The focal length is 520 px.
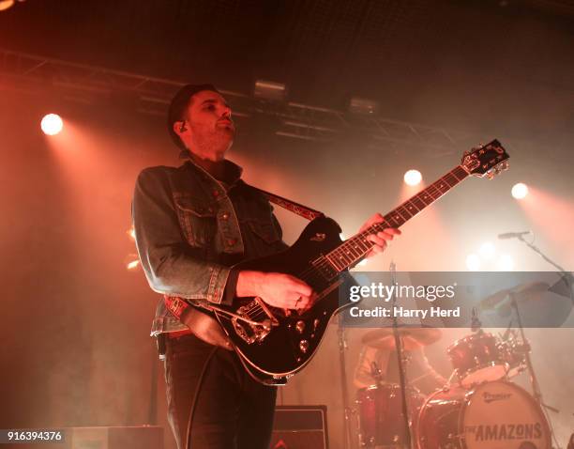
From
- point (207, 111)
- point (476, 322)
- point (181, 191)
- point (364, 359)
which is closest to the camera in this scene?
point (181, 191)

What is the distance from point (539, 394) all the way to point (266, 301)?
14.8 feet

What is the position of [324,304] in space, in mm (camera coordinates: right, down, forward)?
(150, 324, 2105)

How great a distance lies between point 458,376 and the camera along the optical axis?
5457mm

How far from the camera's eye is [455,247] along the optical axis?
742 cm

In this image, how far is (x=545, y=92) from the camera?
679 centimetres

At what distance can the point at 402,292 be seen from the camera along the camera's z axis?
20.0ft

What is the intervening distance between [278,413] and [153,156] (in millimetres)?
3832

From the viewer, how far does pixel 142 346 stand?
601 cm

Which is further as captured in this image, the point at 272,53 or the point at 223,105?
the point at 272,53

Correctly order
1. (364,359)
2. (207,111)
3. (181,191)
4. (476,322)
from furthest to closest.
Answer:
1. (364,359)
2. (476,322)
3. (207,111)
4. (181,191)

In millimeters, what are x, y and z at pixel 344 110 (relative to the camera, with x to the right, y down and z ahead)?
(734, -1449, 6633)

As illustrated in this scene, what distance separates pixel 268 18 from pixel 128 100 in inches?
74.8

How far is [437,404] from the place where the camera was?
499 centimetres

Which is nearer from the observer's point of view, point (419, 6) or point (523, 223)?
point (419, 6)

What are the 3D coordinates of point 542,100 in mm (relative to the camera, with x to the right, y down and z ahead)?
(3379, -1631, 6895)

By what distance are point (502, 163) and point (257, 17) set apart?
3604mm

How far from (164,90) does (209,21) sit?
1041mm

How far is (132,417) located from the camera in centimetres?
571

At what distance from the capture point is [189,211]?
215cm

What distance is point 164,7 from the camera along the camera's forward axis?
5.47 meters

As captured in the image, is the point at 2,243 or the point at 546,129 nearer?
the point at 2,243

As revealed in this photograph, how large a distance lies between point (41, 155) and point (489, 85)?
5540 mm
